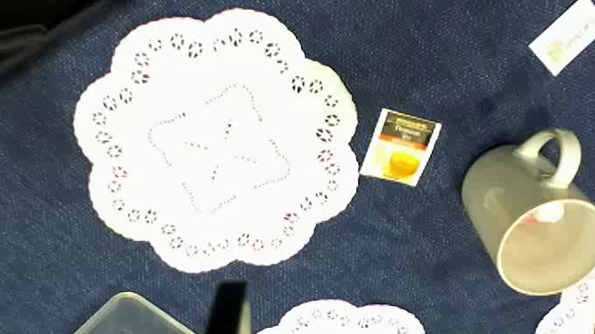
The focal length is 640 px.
Input: If the picture were gradually cropped from its right side, which of the tea packet seen at [401, 145] or the white packet seen at [569, 34] would survive longer?
Output: the tea packet
Input: Cutting a strip off one side of this photo to lose the cup but keep the tea packet seen at [401, 145], which side should I cut, left or right?
Output: right
Input: Sorting the white packet seen at [569, 34] and the tea packet seen at [401, 145] by pixel row counted from the top, largest first, which ends up first in the list: the tea packet seen at [401, 145] or the white packet seen at [569, 34]?
Output: the tea packet
Input: Trimming the image from the bottom edge upward, which of the white packet seen at [569, 34] or the cup stays visible longer?
Output: the white packet
Input: To put the cup at the image centre by sliding the object itself, should it move right or left?
Output: left
